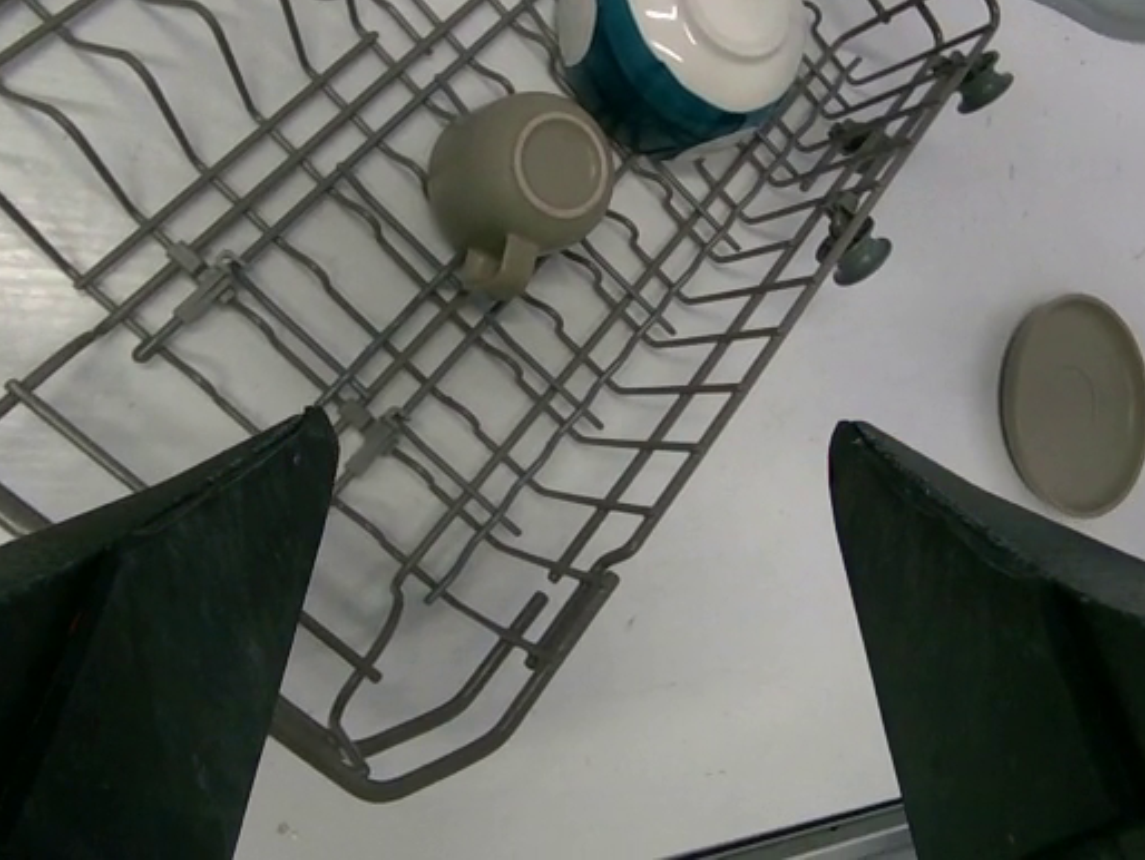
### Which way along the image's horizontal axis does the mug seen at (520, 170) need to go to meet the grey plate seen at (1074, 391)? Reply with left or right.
right

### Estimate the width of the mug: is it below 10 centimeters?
Yep

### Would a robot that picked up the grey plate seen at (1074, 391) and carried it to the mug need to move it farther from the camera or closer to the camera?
closer

